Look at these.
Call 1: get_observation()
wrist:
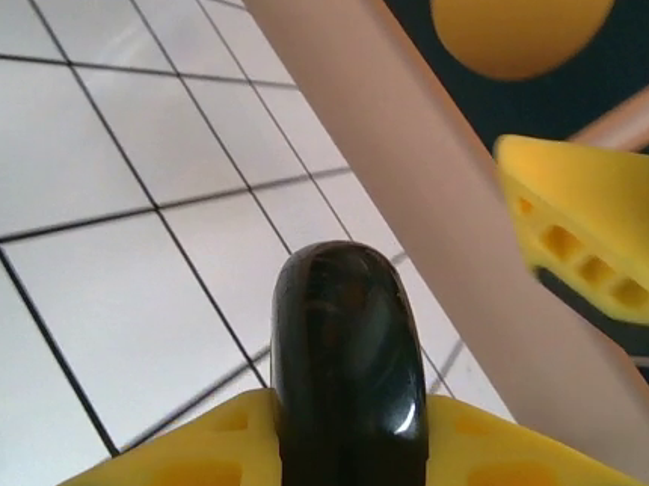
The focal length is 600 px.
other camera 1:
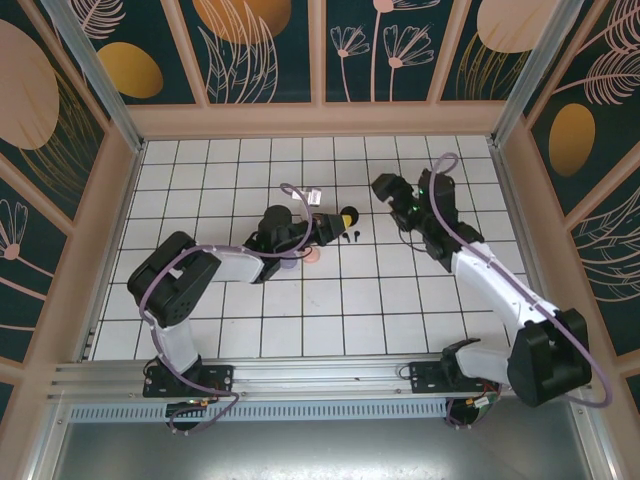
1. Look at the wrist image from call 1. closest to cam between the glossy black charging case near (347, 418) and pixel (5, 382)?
glossy black charging case near (347, 418)
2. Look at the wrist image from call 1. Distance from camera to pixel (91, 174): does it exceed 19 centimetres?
Yes
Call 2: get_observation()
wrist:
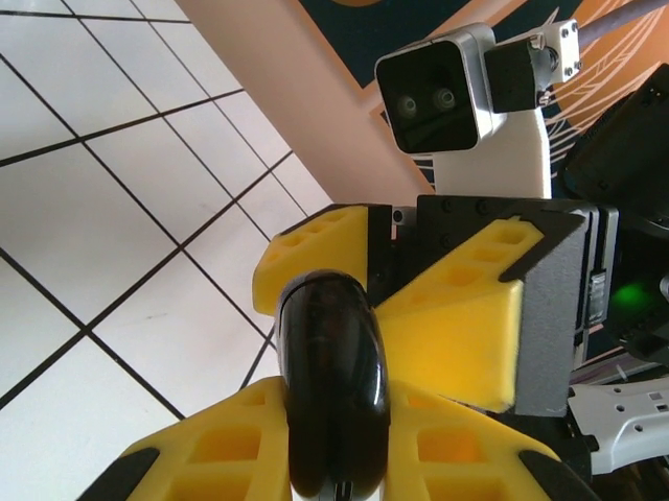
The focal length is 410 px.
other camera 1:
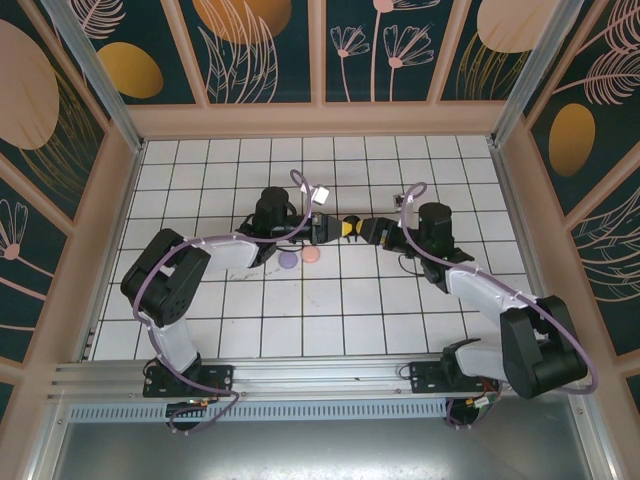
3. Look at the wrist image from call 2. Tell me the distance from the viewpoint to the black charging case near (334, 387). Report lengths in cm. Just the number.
6.8
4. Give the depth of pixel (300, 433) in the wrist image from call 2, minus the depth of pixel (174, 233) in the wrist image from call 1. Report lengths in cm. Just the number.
-26.6
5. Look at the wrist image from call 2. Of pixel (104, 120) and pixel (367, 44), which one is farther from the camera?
pixel (367, 44)
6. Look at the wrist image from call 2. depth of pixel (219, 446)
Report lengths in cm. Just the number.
7.0
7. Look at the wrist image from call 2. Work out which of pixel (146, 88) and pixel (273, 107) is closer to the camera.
pixel (146, 88)
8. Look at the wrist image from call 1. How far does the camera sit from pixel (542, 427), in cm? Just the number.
64.0
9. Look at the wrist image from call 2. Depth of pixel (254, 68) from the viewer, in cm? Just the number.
59.2
